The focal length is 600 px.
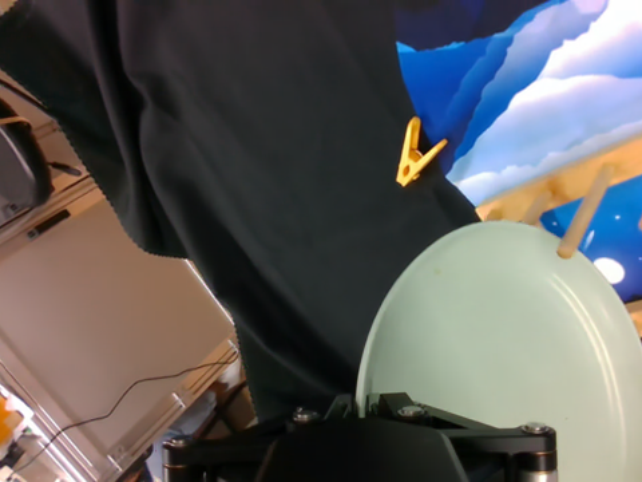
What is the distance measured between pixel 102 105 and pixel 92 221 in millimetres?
1488

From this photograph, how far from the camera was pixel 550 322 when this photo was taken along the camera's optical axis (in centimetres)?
24.0

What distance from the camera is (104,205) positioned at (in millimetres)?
2111

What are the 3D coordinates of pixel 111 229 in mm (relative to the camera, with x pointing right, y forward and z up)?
(-701, 2094, 38)

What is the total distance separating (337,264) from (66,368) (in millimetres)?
1561

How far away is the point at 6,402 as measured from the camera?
6.050 ft

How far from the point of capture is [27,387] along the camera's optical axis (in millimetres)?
1812

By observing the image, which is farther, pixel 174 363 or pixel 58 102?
pixel 174 363

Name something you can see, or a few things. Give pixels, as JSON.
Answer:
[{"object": "dish", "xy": [508, 351]}]

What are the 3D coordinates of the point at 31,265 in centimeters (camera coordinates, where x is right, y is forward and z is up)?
(-87.3, 190.2, -7.6)

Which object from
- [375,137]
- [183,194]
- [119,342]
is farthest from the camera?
[119,342]

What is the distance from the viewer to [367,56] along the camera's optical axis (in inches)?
17.38

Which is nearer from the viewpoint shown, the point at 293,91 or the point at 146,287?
the point at 293,91

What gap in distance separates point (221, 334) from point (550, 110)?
202.4 cm

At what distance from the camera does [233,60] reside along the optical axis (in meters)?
0.52

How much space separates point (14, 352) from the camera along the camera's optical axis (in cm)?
181.2

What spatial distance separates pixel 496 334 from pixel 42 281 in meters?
1.91

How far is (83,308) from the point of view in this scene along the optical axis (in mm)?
1970
